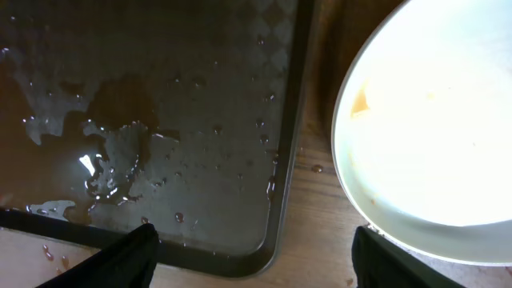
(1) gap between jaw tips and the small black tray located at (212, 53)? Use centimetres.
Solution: 13.6 centimetres
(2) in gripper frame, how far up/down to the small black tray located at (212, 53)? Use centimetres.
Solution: up 5.3 centimetres
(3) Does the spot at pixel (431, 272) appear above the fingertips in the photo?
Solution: no
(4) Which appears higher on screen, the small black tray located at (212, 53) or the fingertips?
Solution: the small black tray located at (212, 53)
